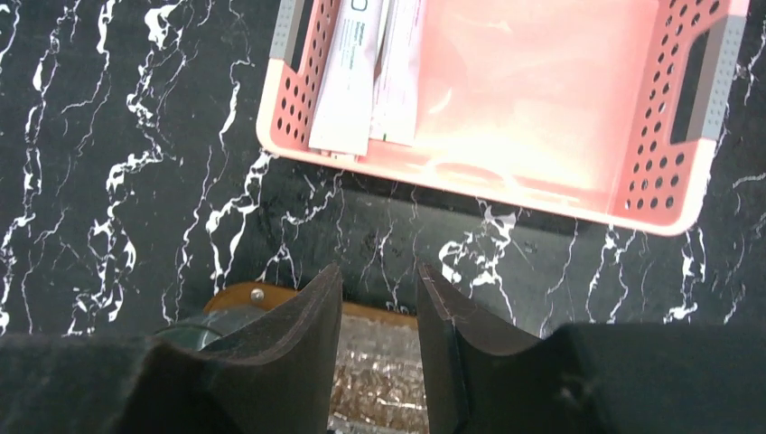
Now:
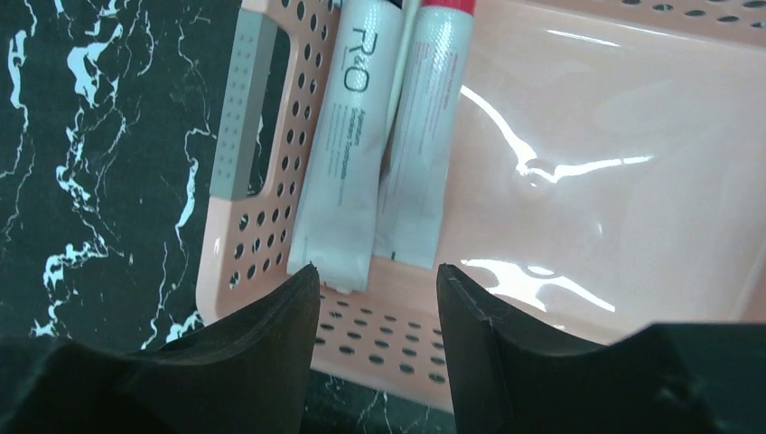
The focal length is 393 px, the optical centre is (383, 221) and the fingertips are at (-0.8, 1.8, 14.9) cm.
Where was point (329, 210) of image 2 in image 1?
[341, 92]
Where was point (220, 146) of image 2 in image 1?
[278, 27]
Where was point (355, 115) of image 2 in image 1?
[358, 26]
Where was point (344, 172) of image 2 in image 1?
[351, 64]
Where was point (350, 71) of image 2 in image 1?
out of view
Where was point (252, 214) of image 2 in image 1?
[292, 82]
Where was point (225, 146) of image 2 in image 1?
[280, 26]
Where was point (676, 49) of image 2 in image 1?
out of view
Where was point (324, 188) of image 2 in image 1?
[338, 77]
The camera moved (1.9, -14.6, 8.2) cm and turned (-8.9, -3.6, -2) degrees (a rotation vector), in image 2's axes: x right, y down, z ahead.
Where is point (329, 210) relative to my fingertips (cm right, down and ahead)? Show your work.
In image 1: (341, 92)
Lens distortion: small
Corrected for the turn = (341, 92) rotated by (8.9, 3.6, 2) degrees = (370, 20)
Parallax in y = 20 − 210 = -190 px
Pixels from centre = 20 − 221 = -201 px
Depth = (focal length × move down − pixels from centre × move ahead) ÷ parallax = (393 × (-14.6) − (-201) × 8.2) ÷ (-190) = (-5737.8 − (-1648.2)) ÷ (-190) = -4089.6 ÷ (-190) = 21.5 cm
Right of the camera = (x − centre x) × depth ÷ focal length = (329 − 383) × 21.5 ÷ 393 = -3.0 cm
Down from the camera = (y − centre y) × depth ÷ focal length = (210 − 221) × 21.5 ÷ 393 = -0.6 cm
From the fingertips = (right, down, depth) − fingertips = (-3.0, -0.6, 21.5) − (-0.8, 1.8, 14.9) = (-2.2, -2.4, 6.6) cm
Between the fingers? no
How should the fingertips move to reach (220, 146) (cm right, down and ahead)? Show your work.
In image 1: (278, 27)
Lens distortion: small
Corrected for the turn = (278, 27) rotated by (8.9, 3.6, 2) degrees = (304, -56)
Parallax in y = -56 − 146 = -202 px
Pixels from centre = -56 − 221 = -277 px
Depth = (focal length × move down − pixels from centre × move ahead) ÷ parallax = (393 × (-14.6) − (-277) × 8.2) ÷ (-202) = (-5737.8 − (-2271.4)) ÷ (-202) = -3466.4 ÷ (-202) = 17.2 cm
Right of the camera = (x − centre x) × depth ÷ focal length = (220 − 383) × 17.2 ÷ 393 = -7.1 cm
Down from the camera = (y − centre y) × depth ÷ focal length = (146 − 221) × 17.2 ÷ 393 = -3.3 cm
From the fingertips = (right, down, depth) − fingertips = (-7.1, -3.3, 17.2) − (-0.8, 1.8, 14.9) = (-6.3, -5.1, 2.3) cm
Between the fingers? no
